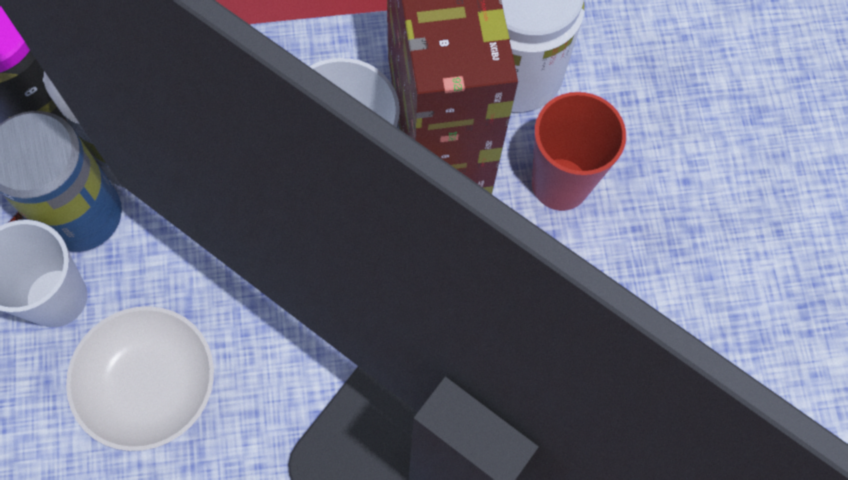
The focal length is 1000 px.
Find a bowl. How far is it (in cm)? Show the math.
Pixel: (140, 378)
Opposite edges: (86, 432), (193, 325)
Span in pixels = √((193 - 86)² + (432 - 325)²) = 151 px
Actual span ≈ 10.7 cm
Depth = focal length × actual span / span in pixels = 1000 × 10.7 / 151 = 70.9 cm
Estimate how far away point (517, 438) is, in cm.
47.1
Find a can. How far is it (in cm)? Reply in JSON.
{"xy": [56, 180], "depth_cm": 68.1}
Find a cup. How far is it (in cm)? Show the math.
Pixel: (574, 145)
Opposite edges: (536, 120), (603, 175)
Span in pixels = √((603 - 536)² + (175 - 120)²) = 87 px
Actual span ≈ 6.5 cm
Depth = focal length × actual span / span in pixels = 1000 × 6.5 / 87 = 74.7 cm
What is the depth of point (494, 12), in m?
0.631
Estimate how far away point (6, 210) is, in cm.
80.1
